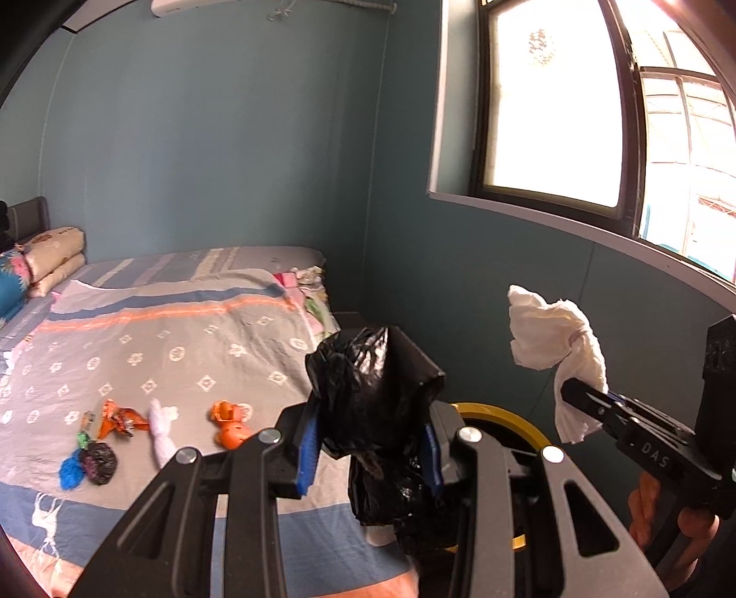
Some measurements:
I want to know how far the crumpled black plastic bag at (368,396) is from the camera. In cm, please. (Use not visible if it's out of view.)
Looks like 9.1 centimeters.
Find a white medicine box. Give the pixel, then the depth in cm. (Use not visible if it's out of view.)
not visible
Depth reading at pixel (156,293), in cm?
It's about 78.0 centimeters away.
